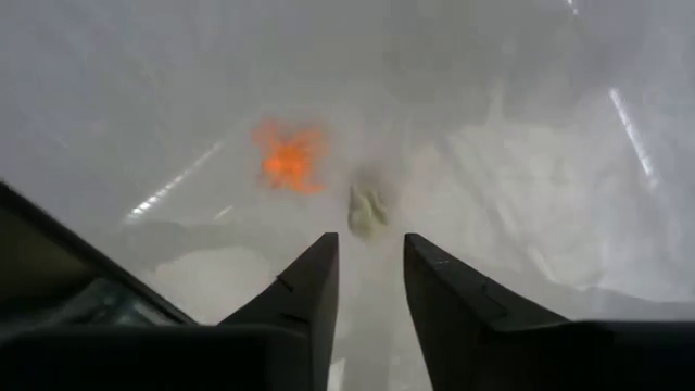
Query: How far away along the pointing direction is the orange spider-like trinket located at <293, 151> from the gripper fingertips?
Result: 1.9 in more.
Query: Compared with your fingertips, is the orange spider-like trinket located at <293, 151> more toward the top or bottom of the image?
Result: The orange spider-like trinket located at <293, 151> is nearer the top of the image than the fingertips.
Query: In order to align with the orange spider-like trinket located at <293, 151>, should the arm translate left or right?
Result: Left, that's it.
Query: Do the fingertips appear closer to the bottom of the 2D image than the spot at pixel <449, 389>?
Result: No.
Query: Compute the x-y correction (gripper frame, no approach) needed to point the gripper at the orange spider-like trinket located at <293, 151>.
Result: The gripper should go 1.3 in to the left and 0.8 in up.
